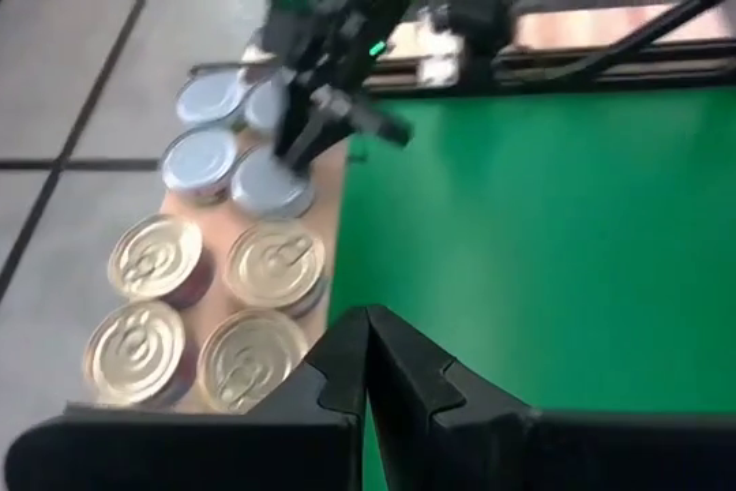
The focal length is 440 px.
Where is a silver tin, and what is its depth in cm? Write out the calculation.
Location: (273, 192)
Opposite edges: (239, 163), (300, 216)
Span in pixels = sqrt((300 - 239)**2 + (216 - 163)**2) = 81 px
Actual span ~ 8.2 cm
Distance = focal length * actual span / span in pixels = 440 * 8.2 / 81 = 44.5 cm
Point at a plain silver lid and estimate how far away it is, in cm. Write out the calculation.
Location: (199, 156)
Opposite edges: (162, 170), (236, 147)
Span in pixels = sqrt((236 - 162)**2 + (170 - 147)**2) = 77 px
Actual span ~ 8.1 cm
Distance = focal length * actual span / span in pixels = 440 * 8.1 / 77 = 46.3 cm
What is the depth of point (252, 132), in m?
0.49
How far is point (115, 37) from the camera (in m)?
2.29
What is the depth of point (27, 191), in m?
1.85
